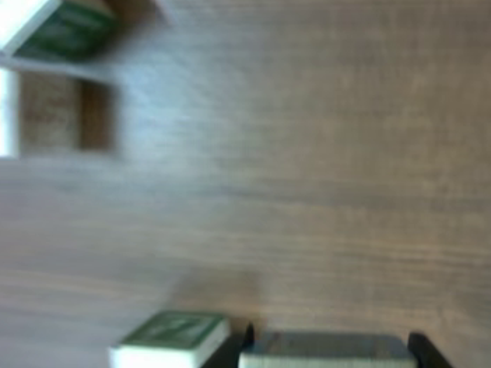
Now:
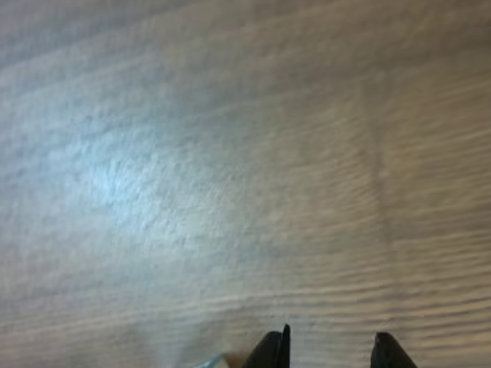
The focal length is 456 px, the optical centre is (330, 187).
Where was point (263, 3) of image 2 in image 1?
out of view
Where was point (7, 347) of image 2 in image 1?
[167, 242]
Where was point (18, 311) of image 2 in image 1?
[194, 205]
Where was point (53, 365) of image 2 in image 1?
[222, 274]
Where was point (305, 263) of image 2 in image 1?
out of view
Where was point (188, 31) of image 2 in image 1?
out of view
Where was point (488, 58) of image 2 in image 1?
out of view
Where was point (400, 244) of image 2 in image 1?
out of view
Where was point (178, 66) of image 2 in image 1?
out of view
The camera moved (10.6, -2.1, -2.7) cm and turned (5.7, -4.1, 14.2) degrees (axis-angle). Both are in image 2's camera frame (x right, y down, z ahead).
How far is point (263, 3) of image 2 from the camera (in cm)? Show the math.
In image 1: out of view, so can't triangulate
Estimated depth ≈ 16.4 cm
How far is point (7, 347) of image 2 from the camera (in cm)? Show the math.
In image 1: (167, 242)
Lens distortion: small
Without the rotation = (167, 242) rotated by (-5.7, 4.1, -14.2) degrees = (224, 321)
Parallax in x = 224 − 7 = 217 px
Pixels from centre = 224 − 330 = -106 px
Depth = (focal length × move right − pixels from centre × move ahead) / parallax = (456 × 10.6 − (-106) × (-2.7)) / 217 = (4833.6 − 286.2) / 217 = 4547.4 / 217 = 21.0 cm
